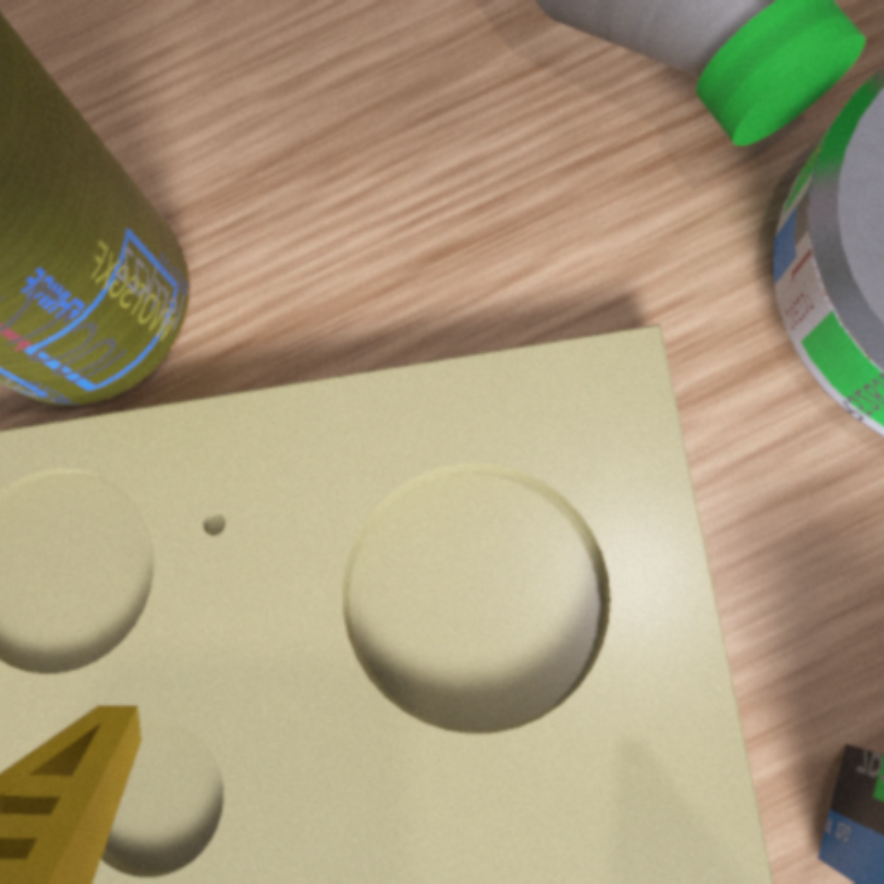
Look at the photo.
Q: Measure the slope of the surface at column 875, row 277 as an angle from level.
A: 0°.
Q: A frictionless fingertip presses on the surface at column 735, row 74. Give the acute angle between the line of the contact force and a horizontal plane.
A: 35°.
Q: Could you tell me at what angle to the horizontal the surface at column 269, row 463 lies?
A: 0°.
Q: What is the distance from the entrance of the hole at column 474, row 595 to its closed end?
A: 10 mm.
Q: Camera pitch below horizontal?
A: 78°.
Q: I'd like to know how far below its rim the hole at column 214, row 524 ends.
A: 3 mm.
